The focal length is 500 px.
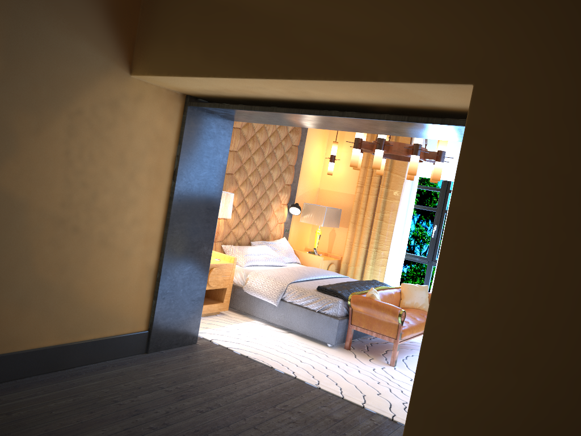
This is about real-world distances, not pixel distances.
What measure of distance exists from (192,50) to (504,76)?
6.59 feet

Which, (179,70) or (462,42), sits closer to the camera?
(462,42)

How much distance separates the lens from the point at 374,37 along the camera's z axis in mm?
2588

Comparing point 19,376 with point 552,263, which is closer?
point 552,263

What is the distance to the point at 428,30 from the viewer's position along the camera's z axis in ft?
7.96

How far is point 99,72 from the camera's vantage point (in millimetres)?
3478

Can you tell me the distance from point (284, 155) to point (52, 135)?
14.1ft

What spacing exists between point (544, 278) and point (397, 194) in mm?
5385

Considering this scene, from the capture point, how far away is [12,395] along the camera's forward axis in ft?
10.4

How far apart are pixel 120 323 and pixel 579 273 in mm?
3280

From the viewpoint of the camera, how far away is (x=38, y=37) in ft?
10.2

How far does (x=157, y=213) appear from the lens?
13.5 ft

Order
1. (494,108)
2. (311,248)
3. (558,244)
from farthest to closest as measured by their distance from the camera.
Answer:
(311,248)
(494,108)
(558,244)

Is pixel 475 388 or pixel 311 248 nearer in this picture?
pixel 475 388

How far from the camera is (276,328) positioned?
18.8ft

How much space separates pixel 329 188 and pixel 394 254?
5.23ft

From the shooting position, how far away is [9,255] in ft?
10.5

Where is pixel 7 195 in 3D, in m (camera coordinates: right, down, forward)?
(-1.76, -0.21, 3.14)

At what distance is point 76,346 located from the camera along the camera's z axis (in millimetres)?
3722

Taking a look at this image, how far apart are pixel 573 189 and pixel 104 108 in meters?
2.98

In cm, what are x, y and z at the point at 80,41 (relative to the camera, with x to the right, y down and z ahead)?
(-139, -124, 333)

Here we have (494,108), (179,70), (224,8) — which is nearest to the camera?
(494,108)

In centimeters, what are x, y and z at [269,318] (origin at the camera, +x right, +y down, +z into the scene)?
(-24, 103, 578)
